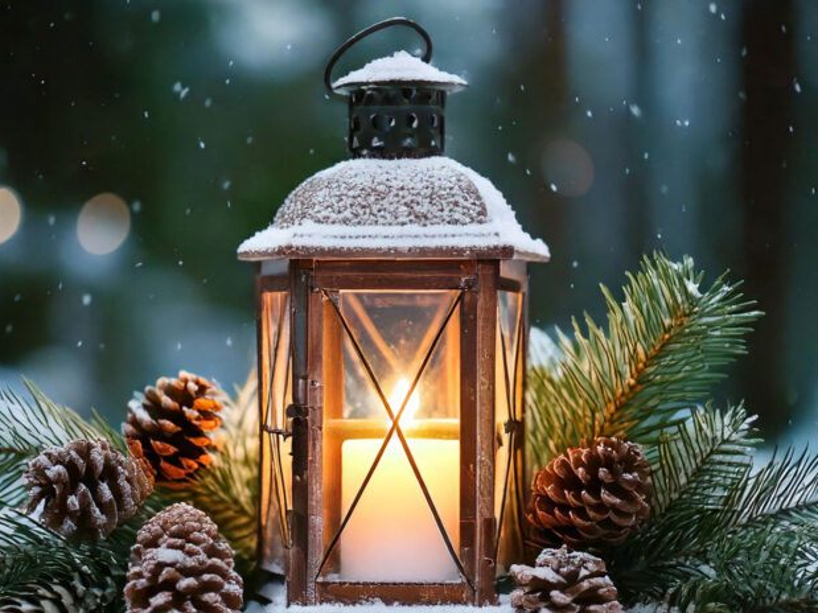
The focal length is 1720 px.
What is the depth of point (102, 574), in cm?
85.9
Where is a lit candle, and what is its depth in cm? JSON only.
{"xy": [401, 504], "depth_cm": 84.0}
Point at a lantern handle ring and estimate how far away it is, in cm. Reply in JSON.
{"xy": [374, 31], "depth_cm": 86.8}
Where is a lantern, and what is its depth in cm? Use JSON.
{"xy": [391, 383], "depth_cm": 84.4}
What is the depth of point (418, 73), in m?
0.869
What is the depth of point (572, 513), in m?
0.854
